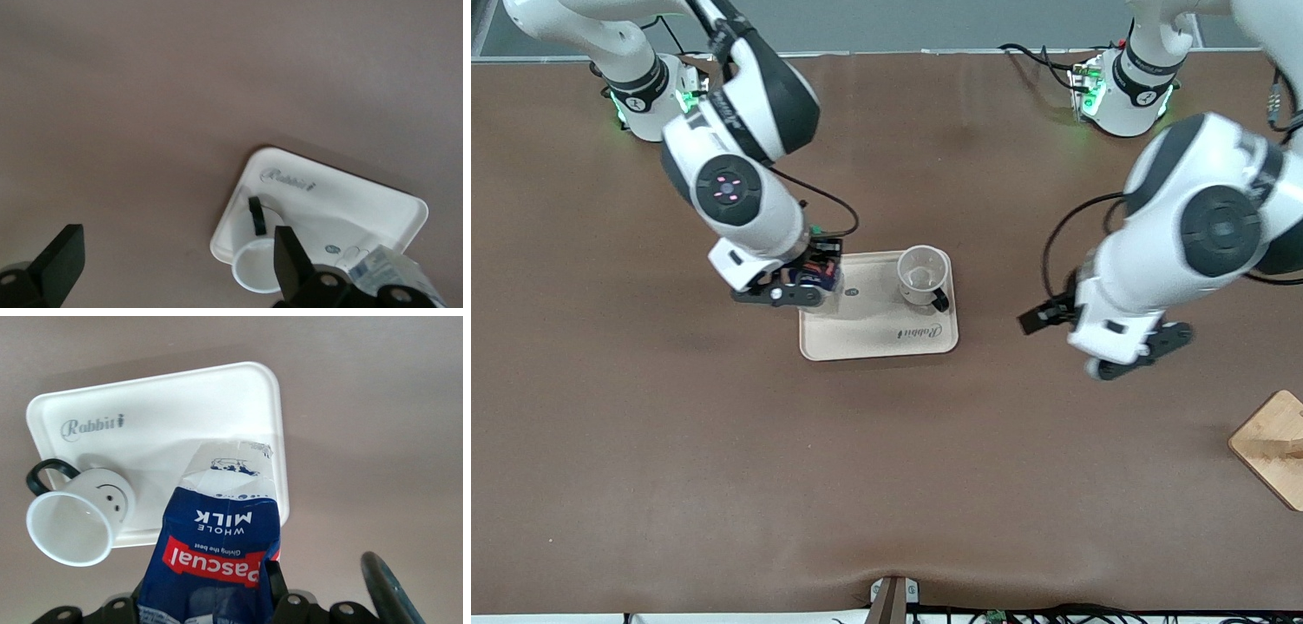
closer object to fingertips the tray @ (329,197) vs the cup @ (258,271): The cup
